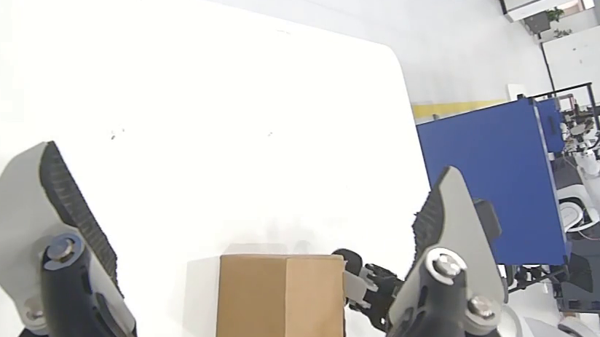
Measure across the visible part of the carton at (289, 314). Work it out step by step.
Actual span: about 10.9 cm
Endpoints: (217, 314), (344, 314)
Span in the image = 344 - 217 = 127 px
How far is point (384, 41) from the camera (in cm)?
244.0
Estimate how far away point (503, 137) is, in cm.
133.0
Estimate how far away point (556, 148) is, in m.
2.394
